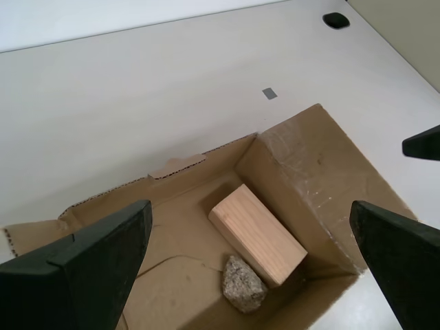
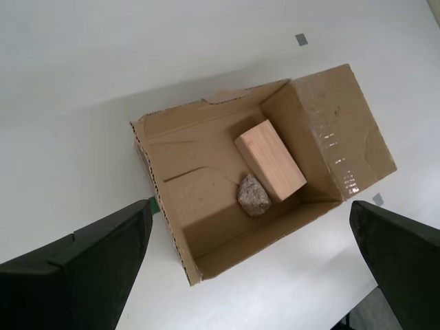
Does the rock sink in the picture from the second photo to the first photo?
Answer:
yes
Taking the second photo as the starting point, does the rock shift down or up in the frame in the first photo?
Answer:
down
